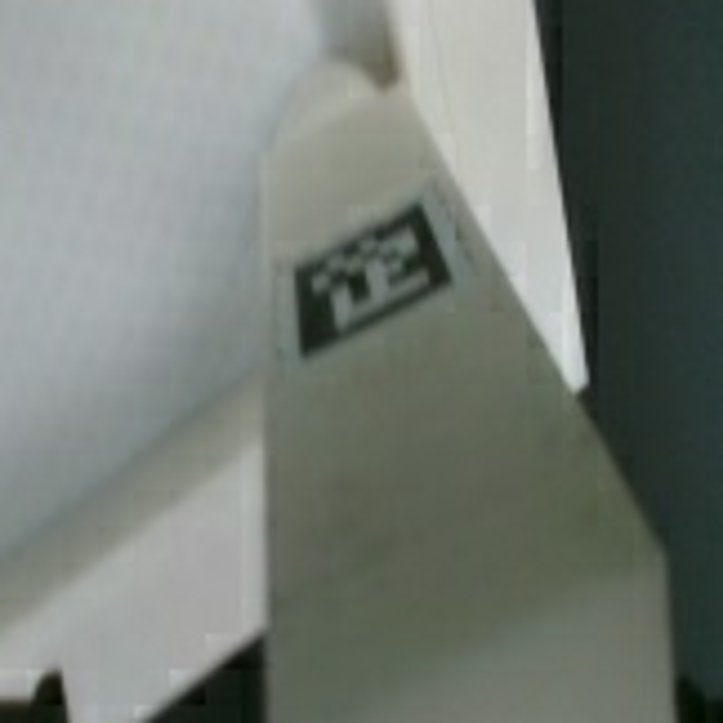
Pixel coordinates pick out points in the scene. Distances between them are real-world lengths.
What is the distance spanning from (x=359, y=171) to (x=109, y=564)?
89mm

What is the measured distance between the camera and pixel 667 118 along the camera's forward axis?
7.74 inches

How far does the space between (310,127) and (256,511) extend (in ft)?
0.18

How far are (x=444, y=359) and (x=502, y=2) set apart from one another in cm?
8.8

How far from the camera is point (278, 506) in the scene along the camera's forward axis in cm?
7.4

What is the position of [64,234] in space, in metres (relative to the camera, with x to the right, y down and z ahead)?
(-0.075, -0.018, 0.176)

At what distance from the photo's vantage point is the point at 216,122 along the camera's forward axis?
0.577 feet

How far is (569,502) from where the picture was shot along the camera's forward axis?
6.2 centimetres

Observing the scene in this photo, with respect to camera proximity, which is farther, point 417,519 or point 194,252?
point 194,252

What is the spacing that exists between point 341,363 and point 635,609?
0.134ft

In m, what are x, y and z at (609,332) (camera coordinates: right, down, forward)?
(0.071, -0.005, 0.208)

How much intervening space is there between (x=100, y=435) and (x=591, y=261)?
0.455ft

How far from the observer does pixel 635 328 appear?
0.21 metres

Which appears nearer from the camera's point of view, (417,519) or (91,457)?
(417,519)

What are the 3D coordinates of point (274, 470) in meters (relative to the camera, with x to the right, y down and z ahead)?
(-0.010, 0.007, 0.078)

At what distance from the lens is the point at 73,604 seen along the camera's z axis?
17.2 cm

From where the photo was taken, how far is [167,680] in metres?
0.18

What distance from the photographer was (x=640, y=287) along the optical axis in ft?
0.68

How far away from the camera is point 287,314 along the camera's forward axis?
10.2cm

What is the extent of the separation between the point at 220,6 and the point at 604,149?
10.4 cm
